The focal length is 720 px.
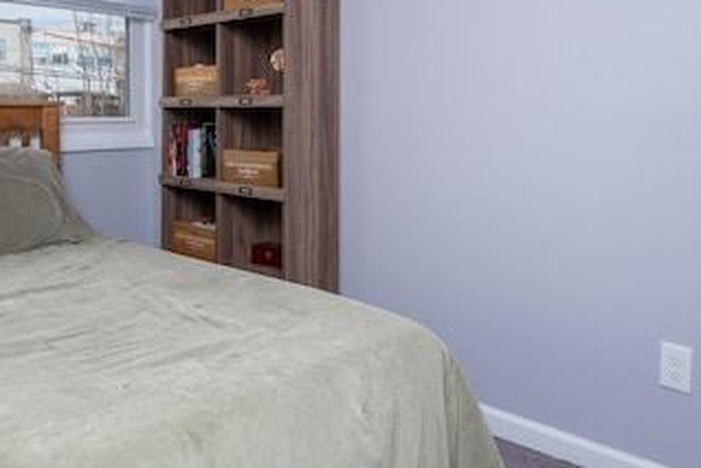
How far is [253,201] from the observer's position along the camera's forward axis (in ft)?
10.2

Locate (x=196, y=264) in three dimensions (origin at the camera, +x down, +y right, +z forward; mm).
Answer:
(87, -457, 2112)

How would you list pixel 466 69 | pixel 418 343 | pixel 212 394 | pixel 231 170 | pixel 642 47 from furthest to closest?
pixel 231 170
pixel 466 69
pixel 642 47
pixel 418 343
pixel 212 394

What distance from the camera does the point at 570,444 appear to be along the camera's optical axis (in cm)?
240

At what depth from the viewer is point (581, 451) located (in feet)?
7.77

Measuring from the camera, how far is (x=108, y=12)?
3141 millimetres

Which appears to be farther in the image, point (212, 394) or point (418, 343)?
point (418, 343)

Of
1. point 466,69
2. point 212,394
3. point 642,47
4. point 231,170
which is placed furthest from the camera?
point 231,170

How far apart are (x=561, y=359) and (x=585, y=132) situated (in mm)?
729

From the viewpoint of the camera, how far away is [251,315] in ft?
5.31

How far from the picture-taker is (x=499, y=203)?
2.46 m

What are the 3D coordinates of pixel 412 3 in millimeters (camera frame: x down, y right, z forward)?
(-856, 226, 2590)

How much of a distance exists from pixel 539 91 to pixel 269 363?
1422mm

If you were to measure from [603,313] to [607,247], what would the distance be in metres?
0.20

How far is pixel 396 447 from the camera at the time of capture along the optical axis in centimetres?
143

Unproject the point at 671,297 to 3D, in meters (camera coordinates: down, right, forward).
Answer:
(0.17, 0.91, 2.13)

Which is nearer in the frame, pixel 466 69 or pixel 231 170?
pixel 466 69

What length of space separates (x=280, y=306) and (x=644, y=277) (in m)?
1.13

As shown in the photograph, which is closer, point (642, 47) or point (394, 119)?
point (642, 47)

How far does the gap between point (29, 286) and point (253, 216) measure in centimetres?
135

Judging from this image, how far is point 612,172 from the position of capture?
2194 millimetres

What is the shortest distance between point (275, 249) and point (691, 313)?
1.54 m

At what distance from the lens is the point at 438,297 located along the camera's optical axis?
8.79 feet
